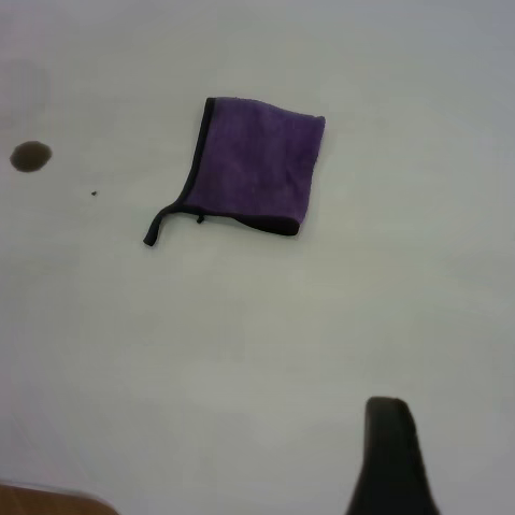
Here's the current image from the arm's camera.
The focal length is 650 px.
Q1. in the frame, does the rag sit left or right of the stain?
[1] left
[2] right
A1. [2] right

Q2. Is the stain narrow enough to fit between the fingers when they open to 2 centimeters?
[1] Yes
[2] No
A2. [2] No

